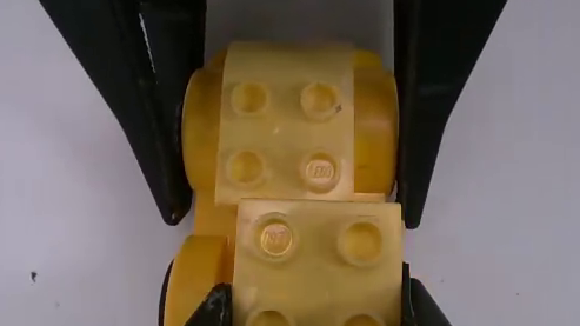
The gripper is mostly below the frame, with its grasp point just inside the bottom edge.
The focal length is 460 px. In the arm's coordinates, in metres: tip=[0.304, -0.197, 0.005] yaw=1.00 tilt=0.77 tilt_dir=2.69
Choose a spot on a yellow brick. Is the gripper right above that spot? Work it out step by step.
Yellow brick: pixel (313, 306)
Spot straight below the gripper: (316, 306)
Gap right in the picture: about 0.003 m
Gap up in the picture: about 0.002 m
Picture right, in the arm's axes = (cos(yaw), sin(yaw)) = (cos(1.00), sin(1.00)) = (0.540, 0.841)
Picture up, in the arm's axes = (-sin(yaw), cos(yaw)) = (-0.841, 0.540)
Move = gap right * picture right + gap up * picture up = 0.003 * (0.540, 0.841) + 0.002 * (-0.841, 0.540) = (0.000, 0.004) m
Target = tip + move = (0.304, -0.197) + (0.000, 0.004) = (0.304, -0.193) m
Distance to move = sqrt(0.000^2 + 0.004^2) = 0.004 m
Lined up (within 0.02 m)? 0.004 < 0.02, so yes
